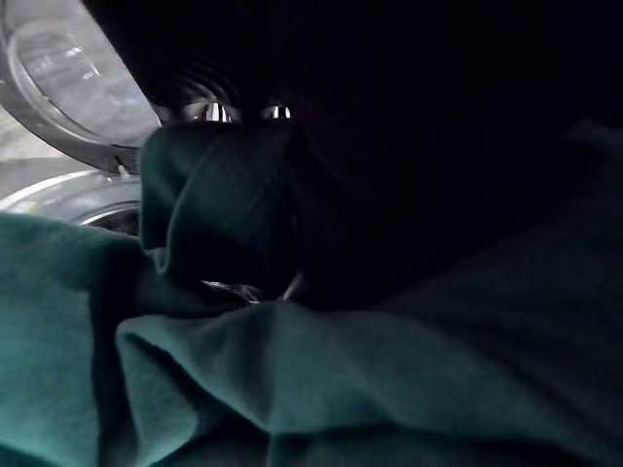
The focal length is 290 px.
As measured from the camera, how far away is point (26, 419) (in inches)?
2.37

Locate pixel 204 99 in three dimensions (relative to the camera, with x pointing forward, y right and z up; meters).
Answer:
(0.086, -0.033, 0.042)

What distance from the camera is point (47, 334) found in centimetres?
6.7

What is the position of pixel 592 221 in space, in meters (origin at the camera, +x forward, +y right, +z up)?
(0.052, 0.048, 0.004)

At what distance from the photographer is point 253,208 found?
2.86 inches

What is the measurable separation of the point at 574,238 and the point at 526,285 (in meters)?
0.012

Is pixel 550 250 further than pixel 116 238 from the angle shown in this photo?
No

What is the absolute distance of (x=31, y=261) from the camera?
0.071 metres

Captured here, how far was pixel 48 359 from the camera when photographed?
0.213ft

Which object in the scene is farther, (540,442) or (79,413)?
(79,413)

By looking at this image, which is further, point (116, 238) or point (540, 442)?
point (116, 238)

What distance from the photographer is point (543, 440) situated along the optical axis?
0.040m

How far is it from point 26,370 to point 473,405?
0.089m

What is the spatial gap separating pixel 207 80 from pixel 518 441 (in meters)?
0.101

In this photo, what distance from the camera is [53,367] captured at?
64 mm

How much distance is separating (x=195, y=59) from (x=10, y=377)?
0.086 meters

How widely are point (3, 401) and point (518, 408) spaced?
9.7 cm

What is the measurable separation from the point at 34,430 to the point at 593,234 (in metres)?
0.114

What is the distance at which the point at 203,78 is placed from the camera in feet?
0.264

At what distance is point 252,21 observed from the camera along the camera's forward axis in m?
0.070

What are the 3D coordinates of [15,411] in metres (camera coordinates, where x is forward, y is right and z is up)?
(0.061, -0.064, -0.035)
